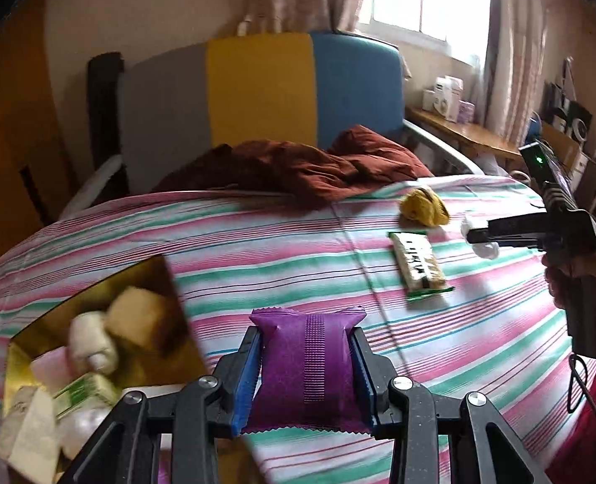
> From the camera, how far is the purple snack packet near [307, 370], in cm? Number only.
8.5
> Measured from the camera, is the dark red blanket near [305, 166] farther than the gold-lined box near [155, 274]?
yep
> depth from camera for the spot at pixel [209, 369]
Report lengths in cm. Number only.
20.1
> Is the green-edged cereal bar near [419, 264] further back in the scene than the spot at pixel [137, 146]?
nope
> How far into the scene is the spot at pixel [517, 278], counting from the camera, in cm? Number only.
28.8
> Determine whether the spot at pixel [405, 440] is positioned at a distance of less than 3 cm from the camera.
nope
